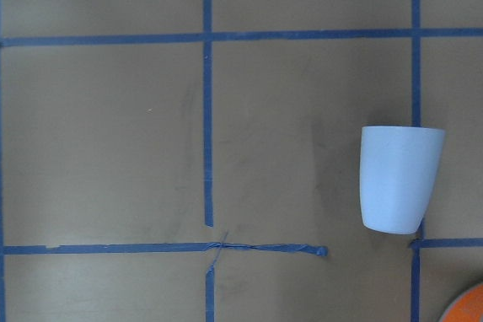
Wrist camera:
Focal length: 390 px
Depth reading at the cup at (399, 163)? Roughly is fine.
38 centimetres
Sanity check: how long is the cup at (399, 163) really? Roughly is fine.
11 centimetres
